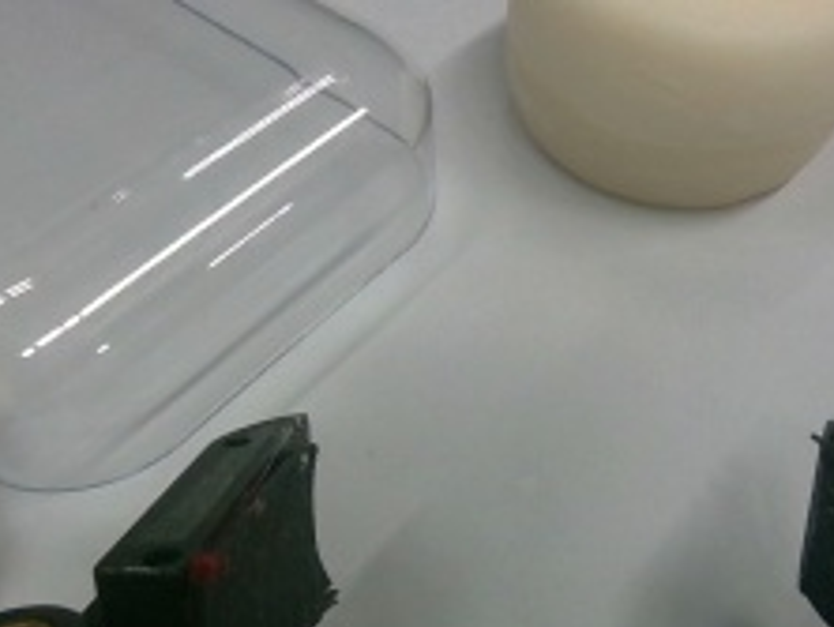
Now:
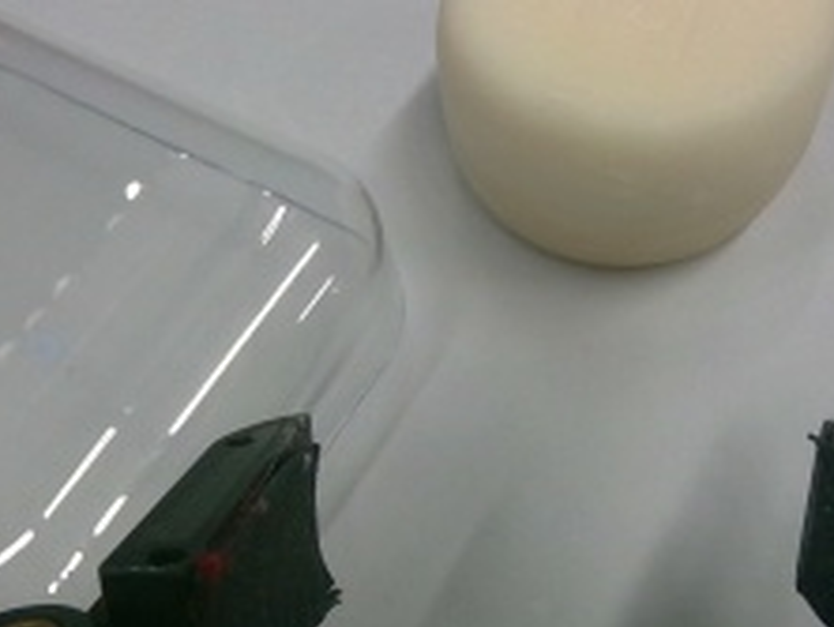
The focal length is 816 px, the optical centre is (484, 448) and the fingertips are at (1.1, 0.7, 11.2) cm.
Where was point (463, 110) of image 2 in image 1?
[525, 8]
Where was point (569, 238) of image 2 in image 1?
[605, 156]
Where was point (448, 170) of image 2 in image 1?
[498, 100]
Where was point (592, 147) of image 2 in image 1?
[650, 42]
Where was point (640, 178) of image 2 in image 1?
[690, 84]
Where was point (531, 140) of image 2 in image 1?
[592, 28]
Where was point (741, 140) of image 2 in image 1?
[791, 66]
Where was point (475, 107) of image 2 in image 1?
[537, 3]
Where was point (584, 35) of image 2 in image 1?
out of view
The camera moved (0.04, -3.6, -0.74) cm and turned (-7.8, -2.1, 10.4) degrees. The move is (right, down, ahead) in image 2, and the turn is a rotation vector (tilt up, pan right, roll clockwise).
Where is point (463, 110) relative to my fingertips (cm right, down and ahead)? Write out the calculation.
Same point in image 1: (525, 8)
Lens distortion: small
Without the rotation = (525, 8) rotated by (7.8, 2.1, -10.4) degrees = (462, -151)
Shift in y = -151 − 110 = -261 px
Pixels from centre = -151 − 448 = -599 px
Depth = (focal length × move down − pixels from centre × move ahead) ÷ shift = (816 × (-3.6) − (-599) × (-0.74)) ÷ (-261) = (-2937.6 − 443.26) ÷ (-261) = -3380.86 ÷ (-261) = 13.0 cm
Right of the camera = (x − centre x) × depth ÷ focal length = (463 − 484) × 13.0 ÷ 816 = -0.3 cm
Down from the camera = (y − centre y) × depth ÷ focal length = (110 − 448) × 13.0 ÷ 816 = -5.4 cm
From the fingertips = (right, down, depth) − fingertips = (-0.3, -5.4, 13.0) − (1.1, 0.7, 11.2) = (-1.4, -6.1, 1.8) cm
Between the fingers? no
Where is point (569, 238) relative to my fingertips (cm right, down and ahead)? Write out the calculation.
Same point in image 1: (605, 156)
Lens distortion: small
Without the rotation = (605, 156) rotated by (7.8, 2.1, -10.4) degrees = (575, 0)
Shift in y = 0 − 238 = -238 px
Pixels from centre = 0 − 448 = -448 px
Depth = (focal length × move down − pixels from centre × move ahead) ÷ shift = (816 × (-3.6) − (-448) × (-0.74)) ÷ (-238) = (-2937.6 − 331.52) ÷ (-238) = -3269.12 ÷ (-238) = 13.7 cm
Right of the camera = (x − centre x) × depth ÷ focal length = (569 − 484) × 13.7 ÷ 816 = 1.4 cm
Down from the camera = (y − centre y) × depth ÷ focal length = (238 − 448) × 13.7 ÷ 816 = -3.5 cm
From the fingertips = (right, down, depth) − fingertips = (1.4, -3.5, 13.7) − (1.1, 0.7, 11.2) = (0.3, -4.2, 2.5) cm
Between the fingers? no
